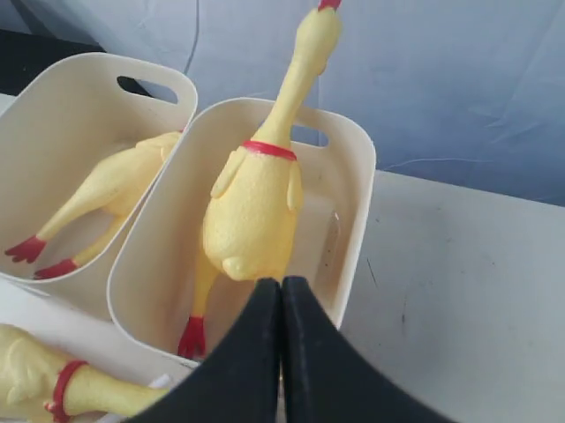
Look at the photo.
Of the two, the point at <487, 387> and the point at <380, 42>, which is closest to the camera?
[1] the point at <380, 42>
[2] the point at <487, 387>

[2]

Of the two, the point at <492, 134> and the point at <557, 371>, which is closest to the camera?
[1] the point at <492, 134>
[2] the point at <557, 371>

[2]

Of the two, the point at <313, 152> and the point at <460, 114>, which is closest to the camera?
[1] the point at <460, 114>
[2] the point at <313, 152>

[2]

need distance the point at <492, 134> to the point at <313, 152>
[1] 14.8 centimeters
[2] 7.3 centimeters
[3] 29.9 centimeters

[3]

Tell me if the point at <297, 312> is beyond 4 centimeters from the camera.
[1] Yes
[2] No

[1]

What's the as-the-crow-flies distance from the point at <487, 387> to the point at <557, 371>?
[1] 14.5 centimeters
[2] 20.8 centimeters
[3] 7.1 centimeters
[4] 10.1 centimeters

[3]

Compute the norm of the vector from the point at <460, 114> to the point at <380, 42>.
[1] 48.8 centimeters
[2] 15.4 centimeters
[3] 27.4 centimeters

[2]

